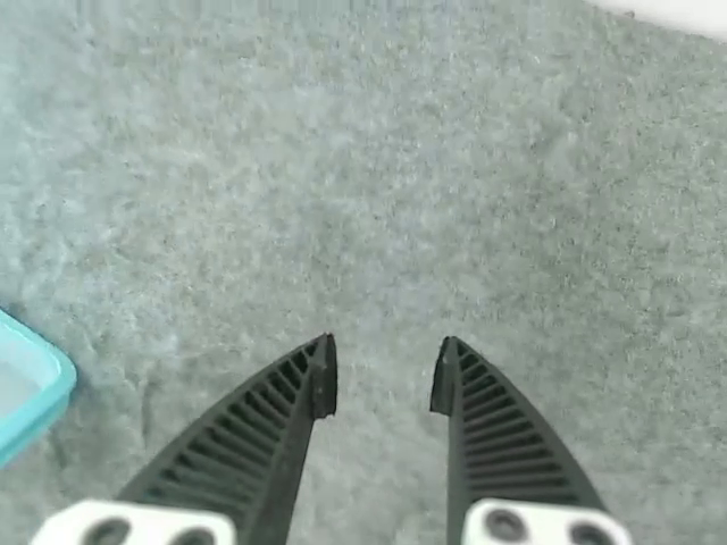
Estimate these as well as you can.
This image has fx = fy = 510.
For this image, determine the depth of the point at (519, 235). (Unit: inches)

12

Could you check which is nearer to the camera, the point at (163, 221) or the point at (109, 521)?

point at (109, 521)

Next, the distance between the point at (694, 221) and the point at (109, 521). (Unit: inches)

13

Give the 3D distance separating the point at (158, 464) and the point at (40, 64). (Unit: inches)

12

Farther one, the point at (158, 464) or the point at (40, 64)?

point at (40, 64)

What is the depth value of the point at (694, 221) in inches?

12

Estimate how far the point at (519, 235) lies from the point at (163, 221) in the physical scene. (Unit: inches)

8

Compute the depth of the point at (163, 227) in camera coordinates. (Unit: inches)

11

